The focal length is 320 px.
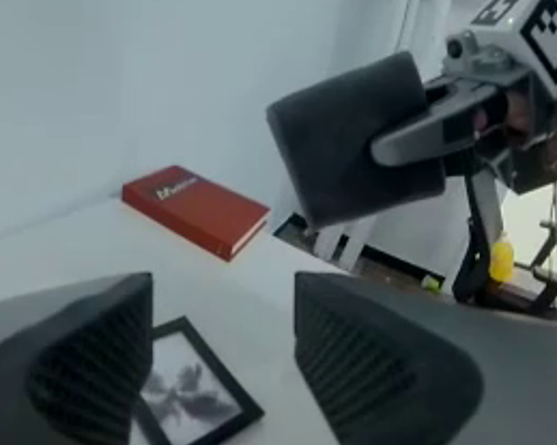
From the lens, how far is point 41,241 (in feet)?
1.397

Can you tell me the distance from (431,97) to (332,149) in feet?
0.361

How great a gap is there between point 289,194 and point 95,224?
4.581 feet

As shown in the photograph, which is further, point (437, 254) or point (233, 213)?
point (437, 254)

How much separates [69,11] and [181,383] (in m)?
0.494

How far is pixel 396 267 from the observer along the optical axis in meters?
2.046

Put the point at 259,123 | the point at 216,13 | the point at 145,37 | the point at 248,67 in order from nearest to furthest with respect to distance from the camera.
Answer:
the point at 145,37 < the point at 216,13 < the point at 248,67 < the point at 259,123

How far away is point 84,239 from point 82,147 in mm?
155

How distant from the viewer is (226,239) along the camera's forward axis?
0.541m

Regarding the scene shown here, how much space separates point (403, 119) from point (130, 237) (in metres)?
0.449

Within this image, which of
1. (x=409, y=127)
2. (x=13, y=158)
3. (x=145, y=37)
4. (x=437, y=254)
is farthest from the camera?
(x=437, y=254)

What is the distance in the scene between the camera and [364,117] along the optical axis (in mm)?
233

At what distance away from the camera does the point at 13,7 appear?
9.93 inches

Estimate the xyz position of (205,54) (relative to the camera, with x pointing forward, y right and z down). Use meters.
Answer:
(0.643, -0.159, -0.371)

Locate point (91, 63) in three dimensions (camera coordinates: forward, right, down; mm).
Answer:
(401, -287, -233)

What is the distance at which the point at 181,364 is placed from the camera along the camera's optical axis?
36.1cm

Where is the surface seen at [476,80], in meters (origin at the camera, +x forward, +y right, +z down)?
(0.227, 0.162, -0.101)

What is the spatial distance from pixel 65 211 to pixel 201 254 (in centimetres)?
24.9

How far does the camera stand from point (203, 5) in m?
0.554

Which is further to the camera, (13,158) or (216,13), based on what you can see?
(216,13)

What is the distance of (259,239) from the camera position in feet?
2.045

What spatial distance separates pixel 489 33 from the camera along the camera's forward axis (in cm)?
19.9

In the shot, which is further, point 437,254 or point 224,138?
point 437,254
